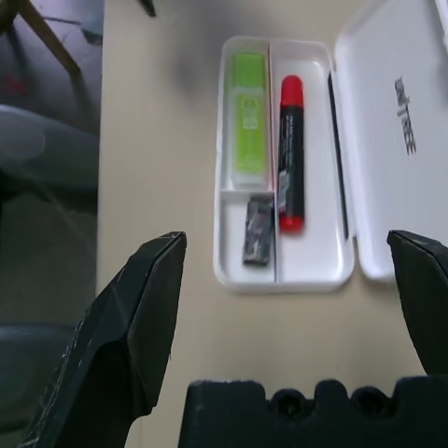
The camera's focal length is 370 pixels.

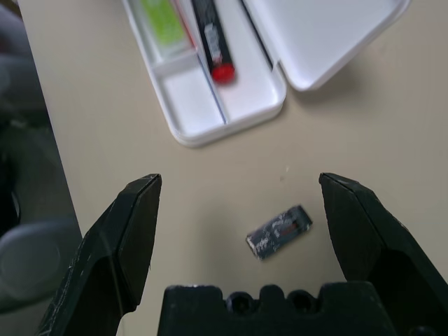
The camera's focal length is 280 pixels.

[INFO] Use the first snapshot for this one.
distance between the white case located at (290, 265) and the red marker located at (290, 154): 7.7 centimetres
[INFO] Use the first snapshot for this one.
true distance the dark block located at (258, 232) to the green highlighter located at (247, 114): 9.1 centimetres
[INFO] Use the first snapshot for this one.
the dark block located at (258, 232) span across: 1.8 centimetres
